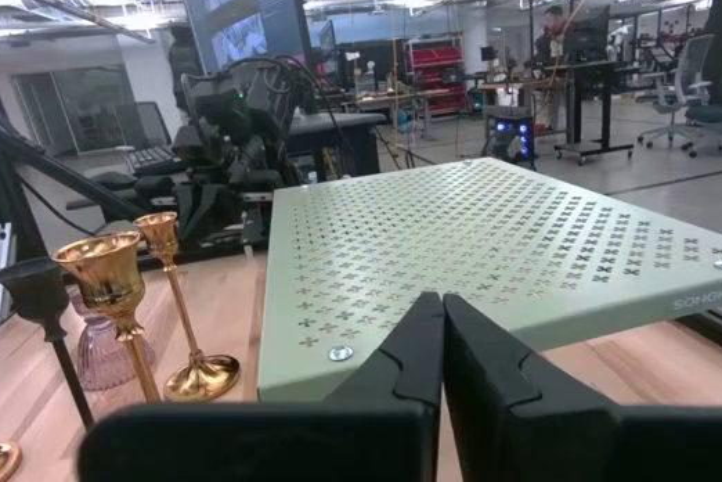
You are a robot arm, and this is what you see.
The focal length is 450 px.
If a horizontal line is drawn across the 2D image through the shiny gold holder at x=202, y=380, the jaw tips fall above it.
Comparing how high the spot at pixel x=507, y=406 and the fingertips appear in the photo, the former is lower.
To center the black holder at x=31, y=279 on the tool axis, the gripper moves 20.8 cm to the left and 4.9 cm down.
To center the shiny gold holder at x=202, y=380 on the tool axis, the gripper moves 18.9 cm to the left and 20.7 cm down.
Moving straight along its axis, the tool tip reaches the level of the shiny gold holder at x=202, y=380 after 23.6 cm.
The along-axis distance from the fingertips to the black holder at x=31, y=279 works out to 11.8 cm.
